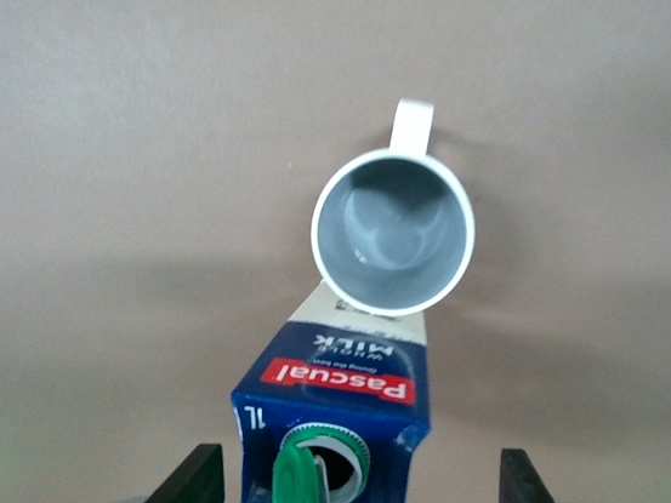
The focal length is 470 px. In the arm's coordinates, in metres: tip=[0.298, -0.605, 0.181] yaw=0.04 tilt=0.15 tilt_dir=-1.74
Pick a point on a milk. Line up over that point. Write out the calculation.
Milk: at (335, 467)
Spot straight below the gripper: (362, 473)
Error right in the picture ≈ -0.008 m
Error up in the picture ≈ 0.008 m
Picture right, in the arm's axes = (cos(yaw), sin(yaw)) = (cos(0.04), sin(0.04)) = (0.999, 0.040)
Picture up, in the arm's axes = (-sin(yaw), cos(yaw)) = (-0.040, 0.999)
Move = error right × picture right + error up × picture up = -0.008 × (0.999, 0.040) + 0.008 × (-0.040, 0.999) = (-0.008, 0.008) m
Target = tip + move = (0.298, -0.605) + (-0.008, 0.008) = (0.290, -0.597) m
Distance to move = √((-0.008)² + 0.008²) = 0.011 m
Already lined up (within 0.02 m)? 0.011 < 0.02, so yes
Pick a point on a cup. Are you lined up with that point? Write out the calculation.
Cup: at (392, 230)
Spot straight below the gripper: (362, 473)
Error right in the picture ≈ 0.008 m
Error up in the picture ≈ 0.067 m
Picture right, in the arm's axes = (cos(yaw), sin(yaw)) = (cos(0.04), sin(0.04)) = (0.999, 0.040)
Picture up, in the arm's axes = (-sin(yaw), cos(yaw)) = (-0.040, 0.999)
Move = error right × picture right + error up × picture up = 0.008 × (0.999, 0.040) + 0.067 × (-0.040, 0.999) = (0.005, 0.067) m
Target = tip + move = (0.298, -0.605) + (0.005, 0.067) = (0.303, -0.538) m
Distance to move = √(0.005² + 0.067²) = 0.067 m
Lined up (within 0.02 m)? 0.067 ≥ 0.02, so no
